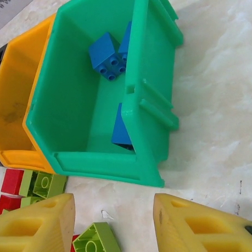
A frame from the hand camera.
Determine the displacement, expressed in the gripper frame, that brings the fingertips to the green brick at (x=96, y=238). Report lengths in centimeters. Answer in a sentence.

Move 1.5 cm left, 10.8 cm down and 6.2 cm forward.

